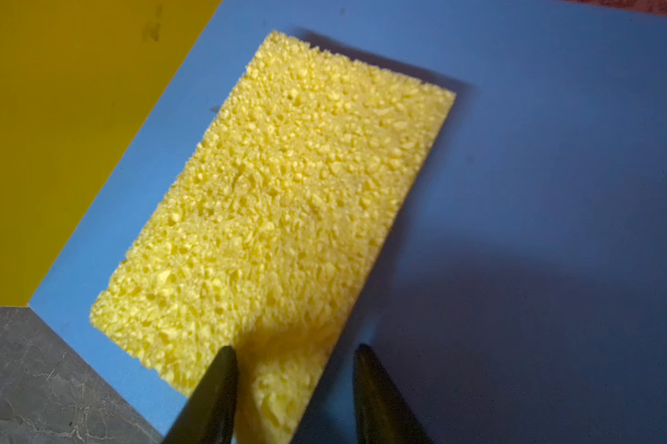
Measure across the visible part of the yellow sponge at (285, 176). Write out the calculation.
True size ≈ 11.9 cm
Edges: (182, 392), (343, 56)
Size in the image = √((343 - 182)² + (392 - 56)²) = 373 px
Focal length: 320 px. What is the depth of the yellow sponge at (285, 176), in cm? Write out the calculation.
Depth = focal length · true size / size in the image = 320 · 11.9 / 373 = 10.2 cm
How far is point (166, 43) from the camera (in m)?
0.150
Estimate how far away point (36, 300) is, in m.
0.136
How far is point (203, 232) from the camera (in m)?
0.110
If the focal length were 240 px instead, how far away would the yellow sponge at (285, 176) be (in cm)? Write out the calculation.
Depth = focal length · true size / size in the image = 240 · 11.9 / 373 = 7.7 cm
